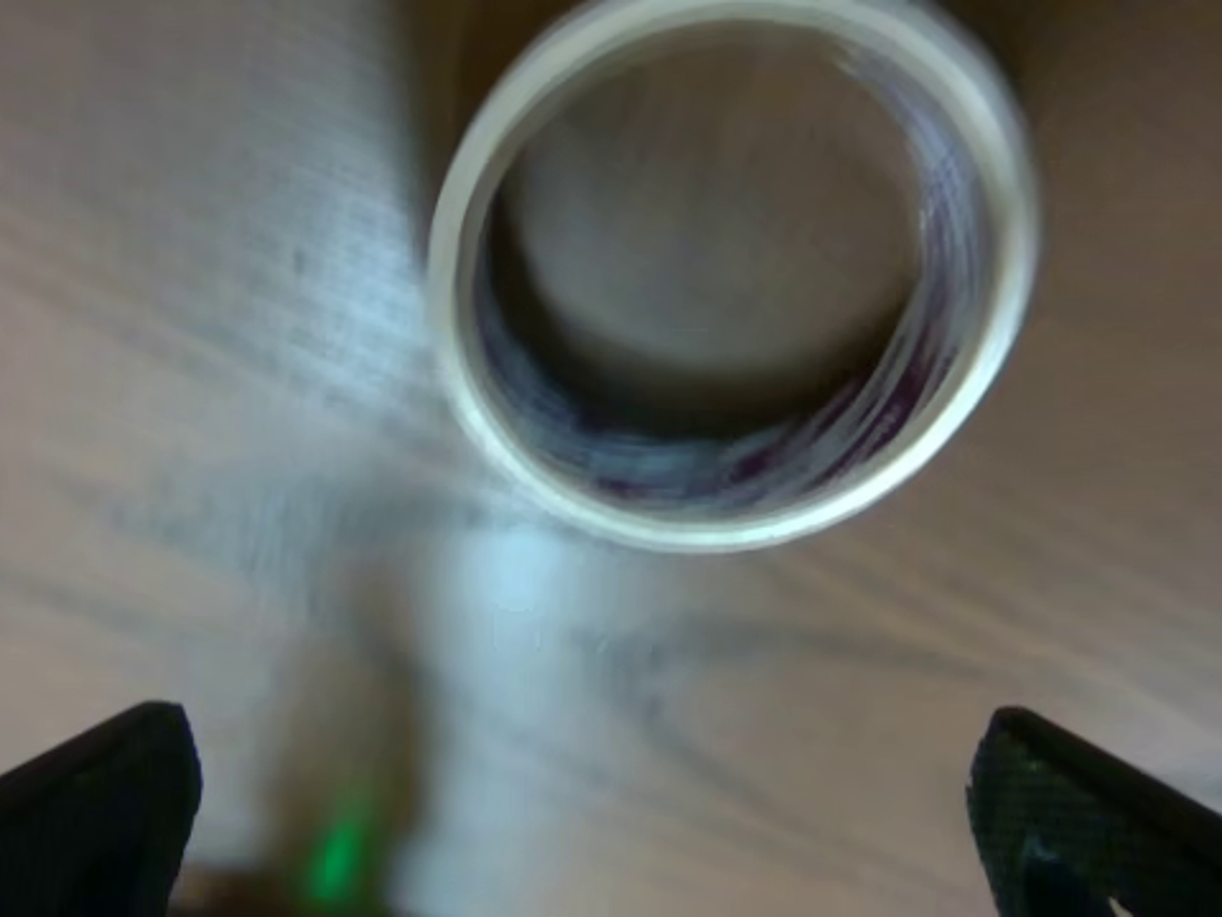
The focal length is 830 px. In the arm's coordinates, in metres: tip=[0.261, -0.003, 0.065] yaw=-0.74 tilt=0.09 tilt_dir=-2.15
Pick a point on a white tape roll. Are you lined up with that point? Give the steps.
White tape roll: at (668, 495)
Where the gripper would land: (567, 490)
Gap right in the picture ≈ 0.018 m
Gap up in the picture ≈ -0.005 m
Picture right, in the arm's axes = (cos(yaw), sin(yaw)) = (cos(-0.74), sin(-0.74)) = (0.738, -0.674)
Picture up, in the arm's axes = (-sin(yaw), cos(yaw)) = (0.674, 0.738)
Move = gap right · picture right + gap up · picture up = 0.018 · (0.738, -0.674) + (-0.005) · (0.674, 0.738) = (0.010, -0.016) m
Goal = tip + move = (0.261, -0.003) + (0.010, -0.016) = (0.271, -0.019) m
Distance to move = √(0.010² + (-0.016)²) = 0.019 m
Lined up (within 0.02 m)? 0.019 < 0.02, so yes
